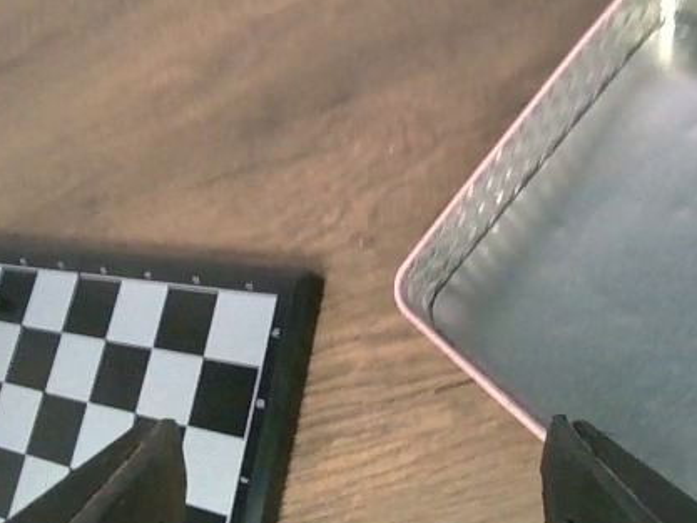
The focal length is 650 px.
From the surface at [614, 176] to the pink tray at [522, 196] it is 3.8 centimeters.
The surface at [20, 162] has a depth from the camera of 43.3 centimeters.
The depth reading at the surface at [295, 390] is 29.5 centimeters.
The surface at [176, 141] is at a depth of 37.9 centimeters.
